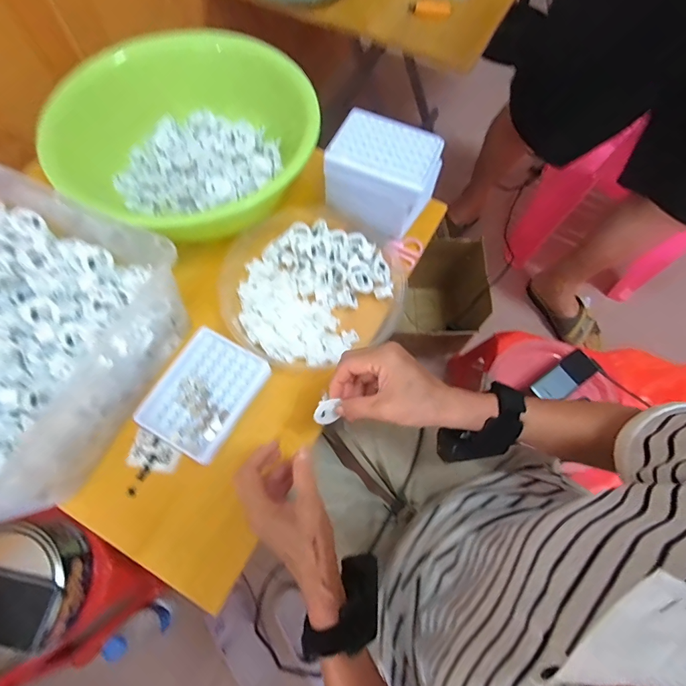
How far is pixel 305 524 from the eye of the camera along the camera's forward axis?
32.5 centimetres

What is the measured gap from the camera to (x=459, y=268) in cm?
96.3

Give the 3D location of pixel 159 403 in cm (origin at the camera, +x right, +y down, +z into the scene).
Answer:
(-20.8, 6.9, 43.3)

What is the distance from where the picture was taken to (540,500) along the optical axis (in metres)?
0.389

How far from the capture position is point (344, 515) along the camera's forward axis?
0.471m

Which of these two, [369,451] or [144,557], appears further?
[369,451]

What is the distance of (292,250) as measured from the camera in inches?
20.96

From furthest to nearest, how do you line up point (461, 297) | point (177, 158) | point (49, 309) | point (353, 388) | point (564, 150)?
point (461, 297) > point (564, 150) > point (177, 158) > point (49, 309) > point (353, 388)

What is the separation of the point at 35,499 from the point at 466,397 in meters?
0.415

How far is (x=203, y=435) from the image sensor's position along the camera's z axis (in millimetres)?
419

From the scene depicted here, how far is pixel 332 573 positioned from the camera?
0.327 m

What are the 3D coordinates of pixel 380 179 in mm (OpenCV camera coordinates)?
(46, -200, 467)

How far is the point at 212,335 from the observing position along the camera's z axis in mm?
461

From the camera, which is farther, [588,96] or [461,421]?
[588,96]

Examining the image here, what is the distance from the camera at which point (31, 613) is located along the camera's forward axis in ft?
2.027

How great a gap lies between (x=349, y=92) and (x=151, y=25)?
535 millimetres

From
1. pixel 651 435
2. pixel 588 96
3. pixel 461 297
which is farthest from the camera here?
pixel 461 297

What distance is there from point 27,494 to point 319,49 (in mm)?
1171

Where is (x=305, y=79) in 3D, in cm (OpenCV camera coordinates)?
(-5.1, -35.6, 51.5)

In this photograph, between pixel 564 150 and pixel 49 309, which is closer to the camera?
pixel 49 309

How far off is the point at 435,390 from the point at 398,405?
35mm

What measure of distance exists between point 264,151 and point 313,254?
0.190m

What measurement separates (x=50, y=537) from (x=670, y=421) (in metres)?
0.752
